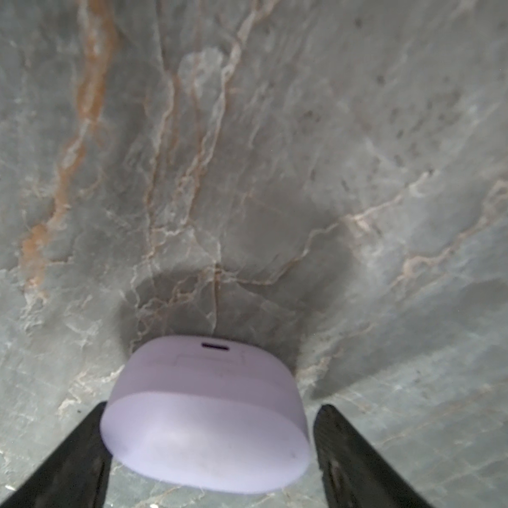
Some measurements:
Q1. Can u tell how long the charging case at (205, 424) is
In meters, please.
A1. Roughly 0.055 m.

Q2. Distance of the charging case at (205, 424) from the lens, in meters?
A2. Roughly 0.073 m.

